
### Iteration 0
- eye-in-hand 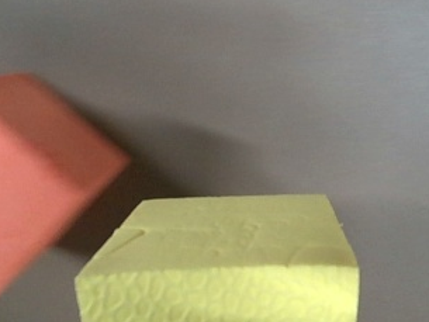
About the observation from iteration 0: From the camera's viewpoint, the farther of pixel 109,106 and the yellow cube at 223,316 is pixel 109,106.
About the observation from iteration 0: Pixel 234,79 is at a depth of 24.1 centimetres.

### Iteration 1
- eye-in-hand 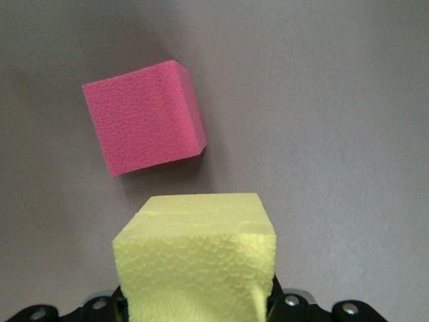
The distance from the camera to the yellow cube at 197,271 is 11.6 centimetres.
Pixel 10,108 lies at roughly 25.7 centimetres from the camera.

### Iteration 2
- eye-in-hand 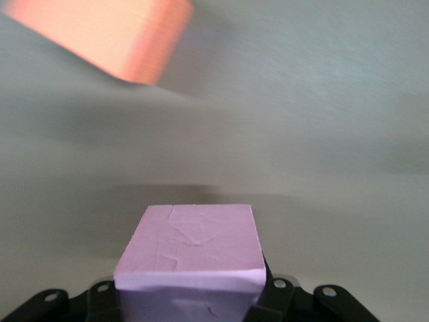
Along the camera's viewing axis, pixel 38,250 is 22.6 centimetres out.

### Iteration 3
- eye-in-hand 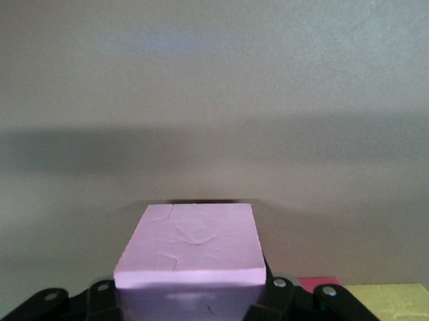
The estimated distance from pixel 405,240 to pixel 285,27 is 16.2 centimetres.

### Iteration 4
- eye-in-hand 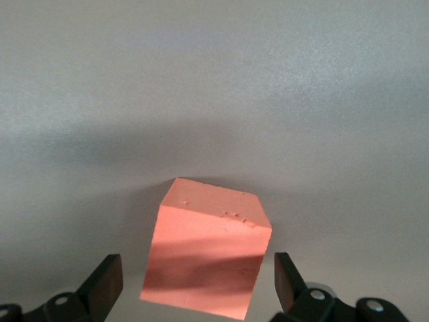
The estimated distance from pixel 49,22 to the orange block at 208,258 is 18.2 centimetres.
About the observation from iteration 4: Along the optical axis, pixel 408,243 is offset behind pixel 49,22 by 3.4 centimetres.
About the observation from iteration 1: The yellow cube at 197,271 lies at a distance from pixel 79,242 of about 19.0 centimetres.

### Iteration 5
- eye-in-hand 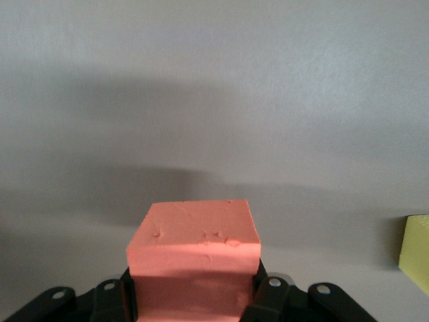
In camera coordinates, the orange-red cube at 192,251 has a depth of 12.0 centimetres.
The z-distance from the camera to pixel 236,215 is 15.2 centimetres.
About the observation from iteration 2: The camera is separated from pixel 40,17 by 12.9 centimetres.
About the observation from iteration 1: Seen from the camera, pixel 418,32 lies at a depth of 22.9 centimetres.
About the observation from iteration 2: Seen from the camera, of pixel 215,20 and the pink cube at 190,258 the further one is pixel 215,20.
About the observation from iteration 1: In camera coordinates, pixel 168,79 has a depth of 18.8 centimetres.
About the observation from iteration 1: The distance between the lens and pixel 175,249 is 11.4 centimetres.
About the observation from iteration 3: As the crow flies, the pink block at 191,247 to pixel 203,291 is 2.1 centimetres.
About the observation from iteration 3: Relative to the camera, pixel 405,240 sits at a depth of 17.7 centimetres.
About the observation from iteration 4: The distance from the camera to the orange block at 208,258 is 14.2 centimetres.
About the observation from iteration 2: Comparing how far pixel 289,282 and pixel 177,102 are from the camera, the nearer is pixel 289,282.
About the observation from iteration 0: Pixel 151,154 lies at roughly 25.5 centimetres from the camera.
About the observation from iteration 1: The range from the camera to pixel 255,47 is 23.8 centimetres.
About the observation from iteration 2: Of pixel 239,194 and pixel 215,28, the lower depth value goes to pixel 215,28.
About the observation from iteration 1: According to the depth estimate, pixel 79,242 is 27.0 centimetres from the camera.
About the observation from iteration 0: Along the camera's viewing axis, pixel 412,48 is 22.8 centimetres out.
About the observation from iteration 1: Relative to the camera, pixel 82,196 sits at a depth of 26.4 centimetres.
